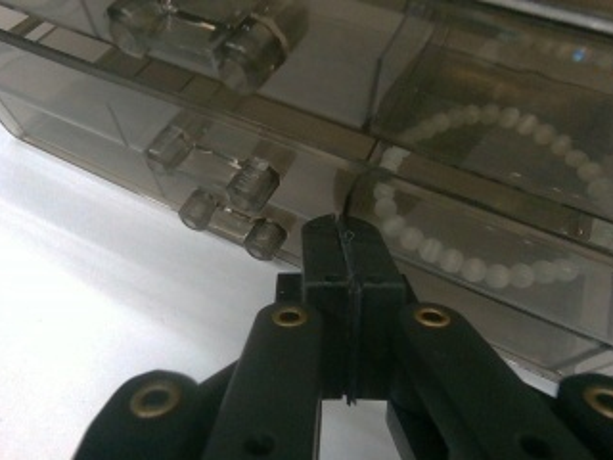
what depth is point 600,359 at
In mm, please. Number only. 93
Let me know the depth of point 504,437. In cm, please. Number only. 4.8
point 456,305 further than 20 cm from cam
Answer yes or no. no
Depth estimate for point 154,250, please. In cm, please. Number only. 15.2
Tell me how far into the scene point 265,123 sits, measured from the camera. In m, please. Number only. 0.088
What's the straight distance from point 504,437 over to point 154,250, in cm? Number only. 13.2
